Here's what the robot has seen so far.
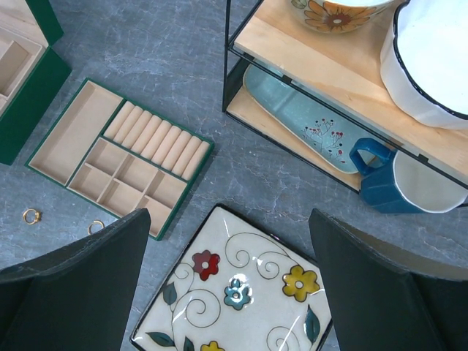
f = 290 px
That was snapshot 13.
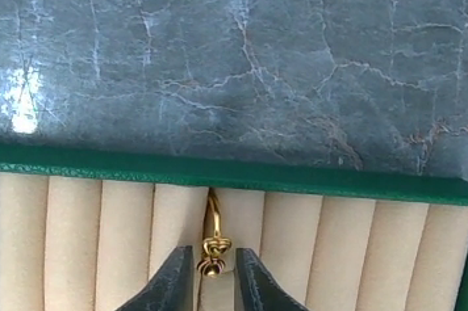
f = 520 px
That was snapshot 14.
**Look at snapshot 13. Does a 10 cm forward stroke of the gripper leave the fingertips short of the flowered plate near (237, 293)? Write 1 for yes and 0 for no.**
0

